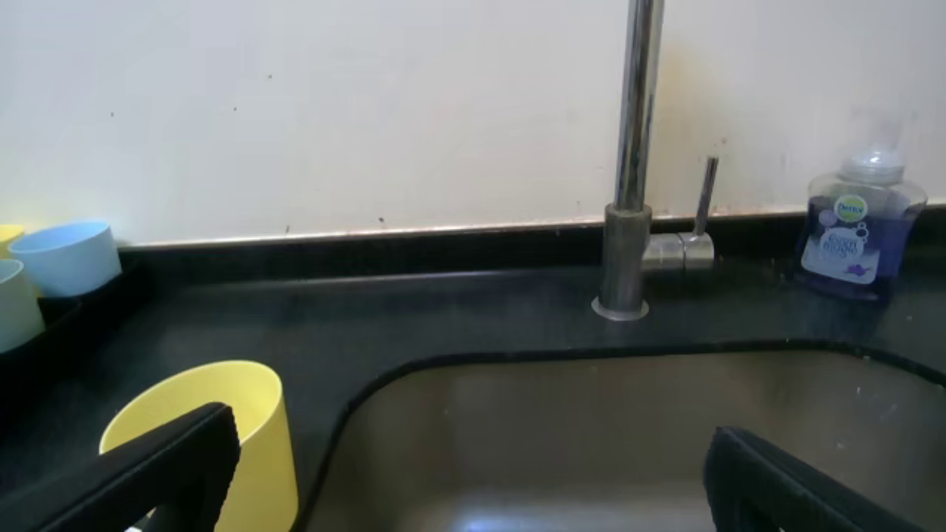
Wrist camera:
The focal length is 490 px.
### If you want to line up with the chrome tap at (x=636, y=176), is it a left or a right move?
right

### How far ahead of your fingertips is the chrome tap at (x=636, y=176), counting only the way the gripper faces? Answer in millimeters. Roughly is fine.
294

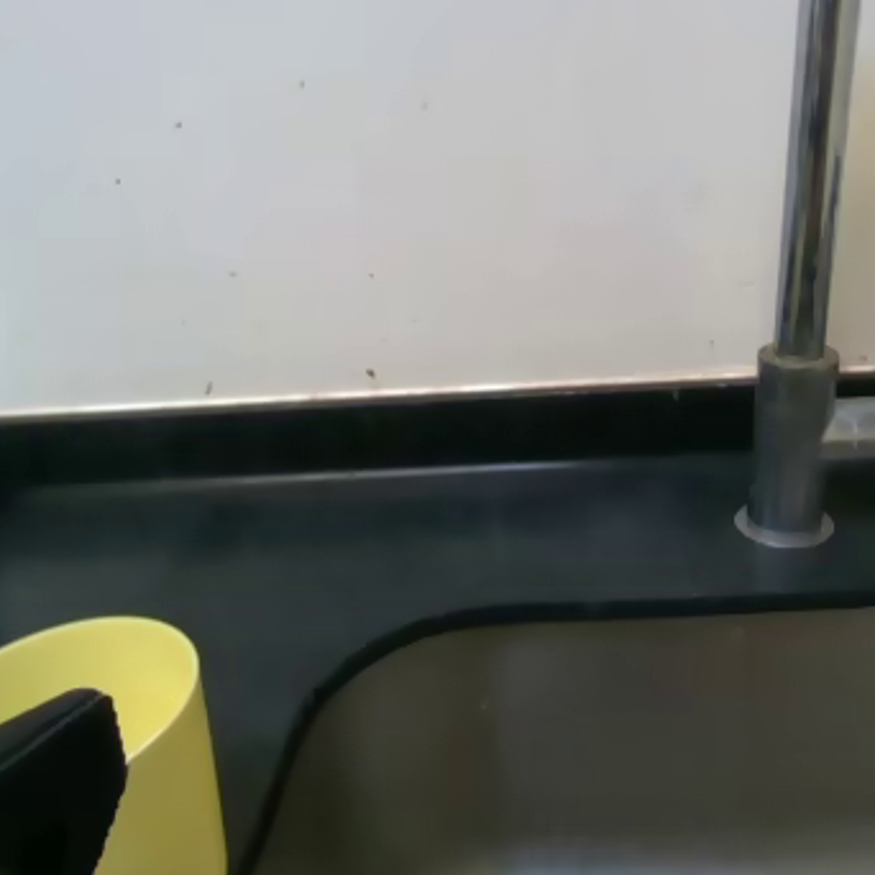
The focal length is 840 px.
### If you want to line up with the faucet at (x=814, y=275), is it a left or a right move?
right

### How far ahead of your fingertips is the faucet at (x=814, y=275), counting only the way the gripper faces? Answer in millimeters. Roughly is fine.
294

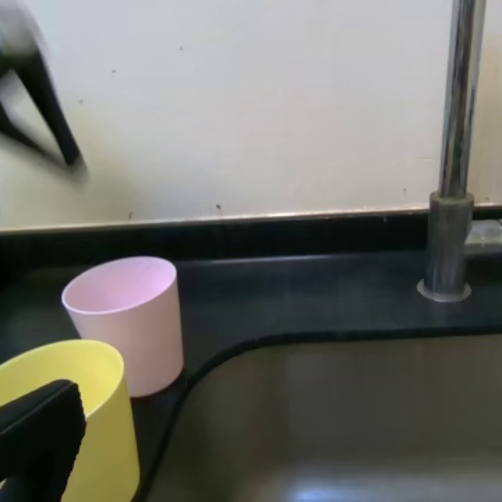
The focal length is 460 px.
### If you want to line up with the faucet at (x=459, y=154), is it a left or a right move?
right

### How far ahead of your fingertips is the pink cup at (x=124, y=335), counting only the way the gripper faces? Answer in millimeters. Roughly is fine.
161

